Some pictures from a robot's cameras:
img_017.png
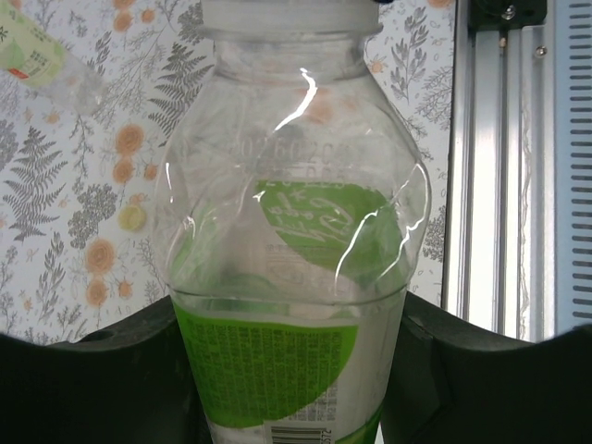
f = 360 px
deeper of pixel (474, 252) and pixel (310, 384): pixel (474, 252)
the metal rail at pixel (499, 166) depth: 14in
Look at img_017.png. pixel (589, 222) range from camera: 13in
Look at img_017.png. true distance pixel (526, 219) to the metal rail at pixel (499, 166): 2in
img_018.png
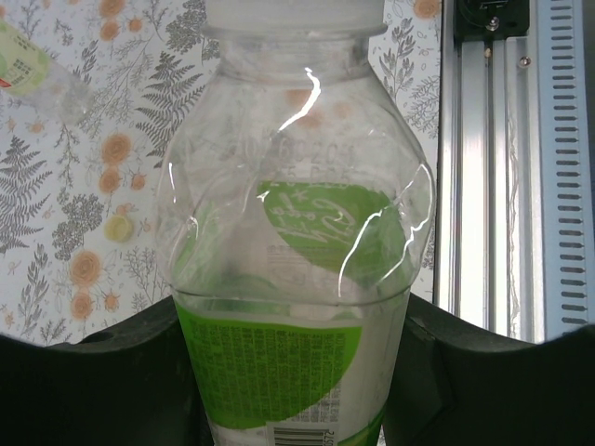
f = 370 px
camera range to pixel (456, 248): 13in
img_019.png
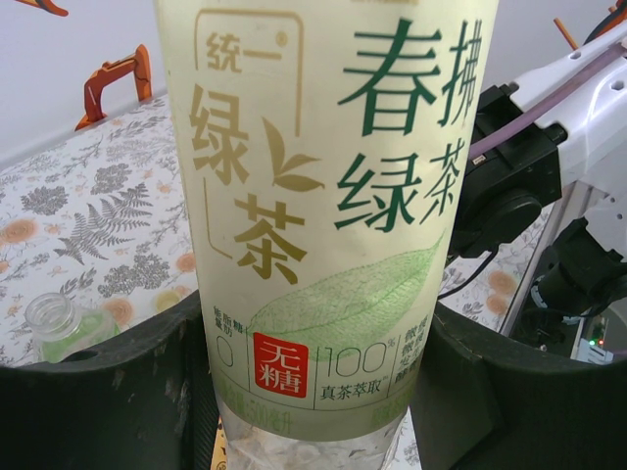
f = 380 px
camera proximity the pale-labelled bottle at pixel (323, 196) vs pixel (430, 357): the pale-labelled bottle at pixel (323, 196)
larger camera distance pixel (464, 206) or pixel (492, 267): pixel (492, 267)
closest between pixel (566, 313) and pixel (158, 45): pixel (566, 313)
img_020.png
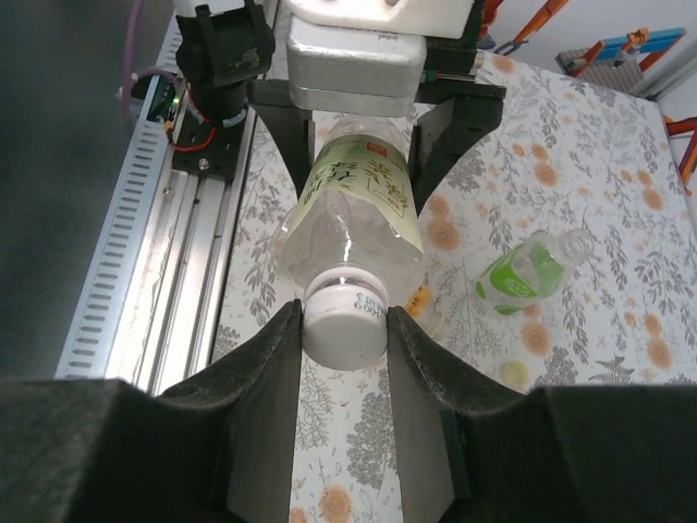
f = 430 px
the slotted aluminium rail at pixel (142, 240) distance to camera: 18in
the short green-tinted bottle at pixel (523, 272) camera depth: 17in
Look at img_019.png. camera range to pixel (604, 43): 9in
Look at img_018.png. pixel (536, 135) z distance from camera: 14in
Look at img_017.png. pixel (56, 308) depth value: 17in
